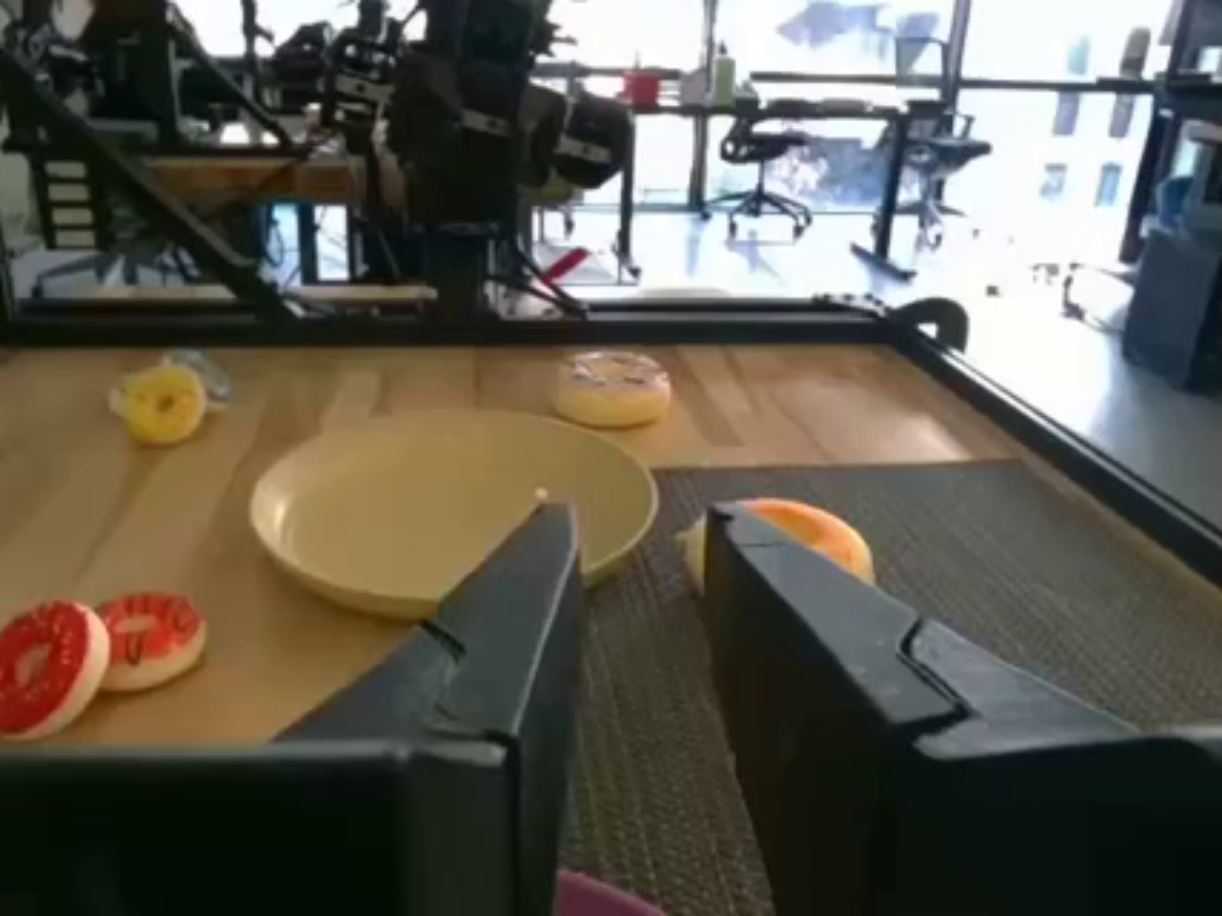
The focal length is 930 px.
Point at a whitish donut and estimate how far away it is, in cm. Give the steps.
Position in the image: (613, 387)
Edge pixels: (556, 389), (671, 389)
Size in pixels = 671 - 556 = 115 px
Actual size ≈ 7.8 cm
Depth = focal length × actual size / size in pixels = 930 × 7.8 / 115 = 63.1 cm
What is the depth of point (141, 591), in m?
0.42
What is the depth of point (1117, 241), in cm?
419.9
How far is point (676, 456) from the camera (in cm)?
56.9
